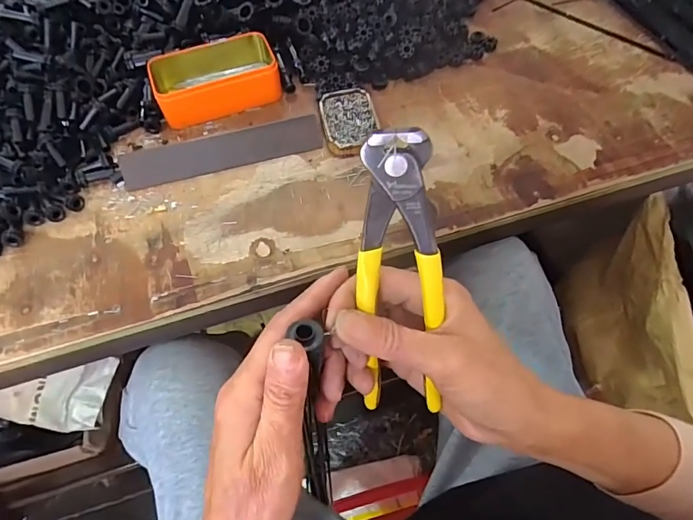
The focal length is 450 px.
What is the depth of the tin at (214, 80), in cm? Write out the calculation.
Edges: (153, 96), (277, 64)
Actual size ≈ 15.4 cm
Size in pixels = √((277 − 153)² + (96 − 64)²) = 128 px
Distance = focal length × actual size / size in pixels = 450 × 15.4 / 128 = 54.1 cm
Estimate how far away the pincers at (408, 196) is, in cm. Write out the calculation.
Edges: (426, 133), (426, 327)
Actual size ≈ 10.1 cm
Size in pixels = 327 − 133 = 194 px
Distance = focal length × actual size / size in pixels = 450 × 10.1 / 194 = 23.4 cm
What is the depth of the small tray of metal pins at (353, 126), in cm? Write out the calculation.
Edges: (340, 90), (356, 154)
Actual size ≈ 7.6 cm
Size in pixels = √((356 − 340)² + (154 − 90)²) = 66 px
Distance = focal length × actual size / size in pixels = 450 × 7.6 / 66 = 51.8 cm
